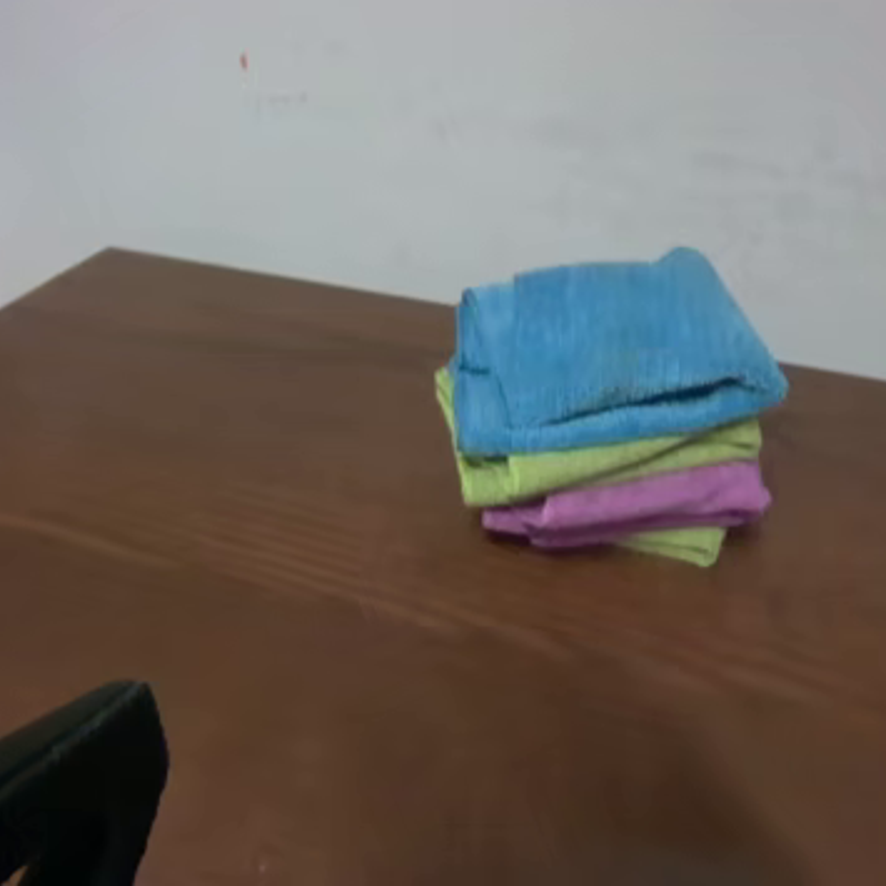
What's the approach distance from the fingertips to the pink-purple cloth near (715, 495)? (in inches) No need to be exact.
12 inches
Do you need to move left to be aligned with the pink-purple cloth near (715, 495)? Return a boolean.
false
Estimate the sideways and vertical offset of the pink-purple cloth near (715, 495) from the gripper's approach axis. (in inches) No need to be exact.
right 4 inches, down 6 inches
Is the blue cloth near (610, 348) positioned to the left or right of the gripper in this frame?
right
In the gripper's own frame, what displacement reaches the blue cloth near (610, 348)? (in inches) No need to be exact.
right 2 inches, down 3 inches, forward 13 inches
